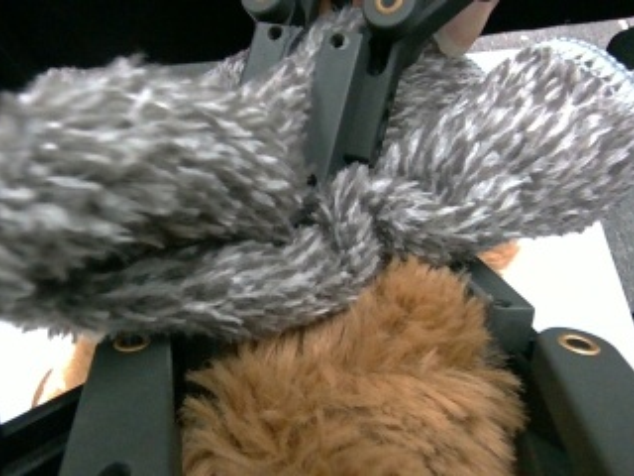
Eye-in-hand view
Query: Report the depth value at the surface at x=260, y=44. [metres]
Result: 0.097m
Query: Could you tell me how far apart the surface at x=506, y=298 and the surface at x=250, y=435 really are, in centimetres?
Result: 4.9cm
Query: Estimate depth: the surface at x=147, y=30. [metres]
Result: 1.200m
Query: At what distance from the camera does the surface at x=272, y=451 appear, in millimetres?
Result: 62mm
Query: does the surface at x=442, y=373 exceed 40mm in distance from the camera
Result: yes
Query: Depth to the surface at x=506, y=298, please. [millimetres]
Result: 77mm
